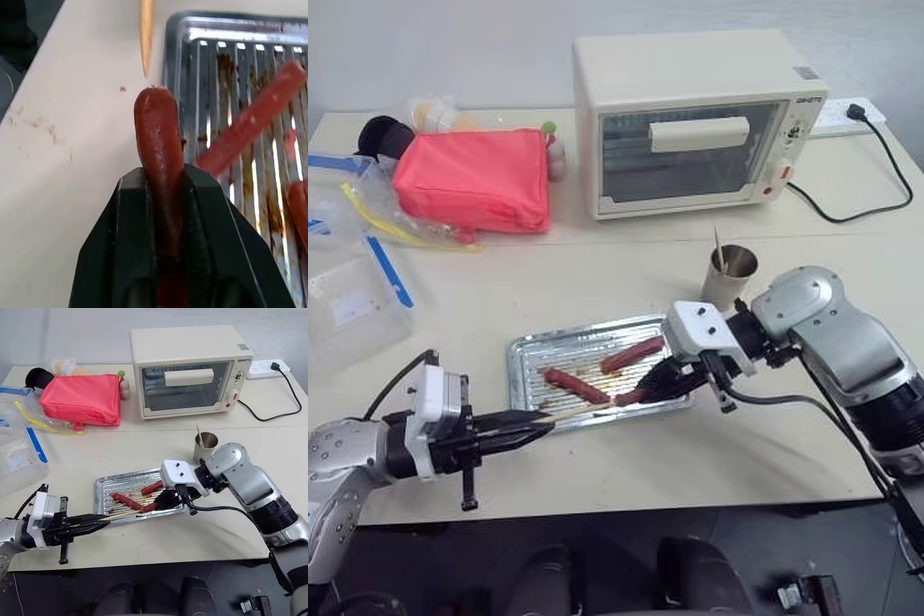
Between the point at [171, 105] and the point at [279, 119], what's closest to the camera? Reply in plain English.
The point at [171, 105], it seems.
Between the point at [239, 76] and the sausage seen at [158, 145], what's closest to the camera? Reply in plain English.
The sausage seen at [158, 145], it seems.
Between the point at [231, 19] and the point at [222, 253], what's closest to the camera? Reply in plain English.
The point at [222, 253], it seems.
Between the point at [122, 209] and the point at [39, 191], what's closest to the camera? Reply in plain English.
The point at [122, 209], it seems.
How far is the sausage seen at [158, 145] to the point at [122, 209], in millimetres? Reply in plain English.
About 22 mm apart.
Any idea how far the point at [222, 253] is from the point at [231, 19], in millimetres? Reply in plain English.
Approximately 194 mm.
